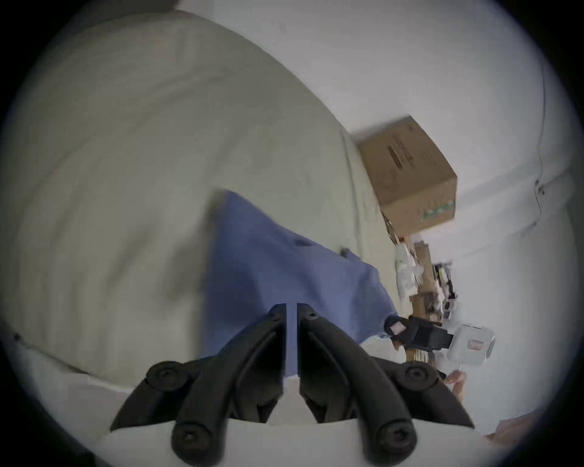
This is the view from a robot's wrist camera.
Question: So how far is the surface at (225,230) from the surface at (199,255)? Answer in a sentence.
Answer: The direct distance between the surface at (225,230) and the surface at (199,255) works out to 3.6 cm.

Question: Please tell me the depth of the surface at (193,231) as seen from the camera. Answer in a sentence.
Answer: In camera coordinates, the surface at (193,231) has a depth of 14.2 cm.

Question: Camera-to-surface at (427,264) range? Answer in a sentence.
Answer: The camera's distance to the surface at (427,264) comes out to 136.5 cm.

Question: Which of the surface at (214,288) and the surface at (328,339) is at the front, depth-wise? Answer in a sentence.
Answer: Between the surface at (214,288) and the surface at (328,339), the one closer to the camera is the surface at (328,339).

